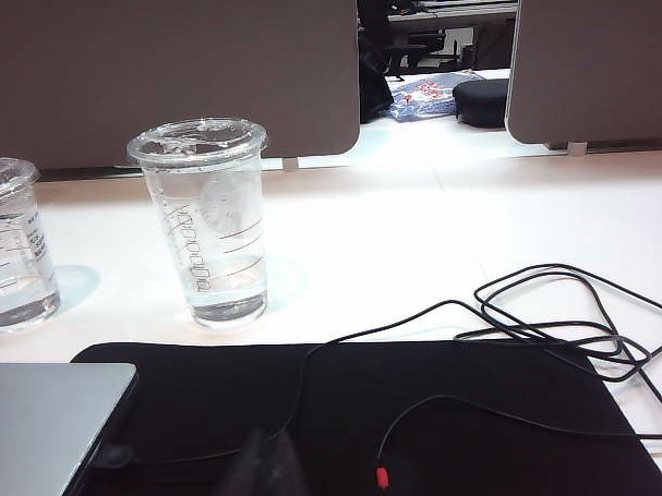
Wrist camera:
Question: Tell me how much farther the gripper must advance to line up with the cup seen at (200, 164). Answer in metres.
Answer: approx. 0.240 metres

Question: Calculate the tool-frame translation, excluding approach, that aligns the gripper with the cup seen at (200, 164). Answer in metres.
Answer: left by 0.073 metres, down by 0.032 metres

